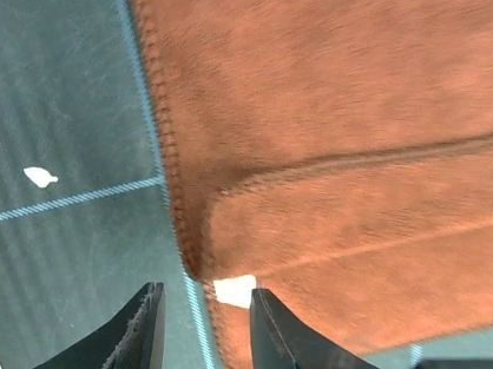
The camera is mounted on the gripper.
how much do we shift the wrist sideways to center the fingers on the brown towel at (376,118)
Tell me briefly. Something like 2.6 inches to the right.
How far is the brown towel from me, looking through this camera? Tell me briefly. 7.0 inches from the camera.
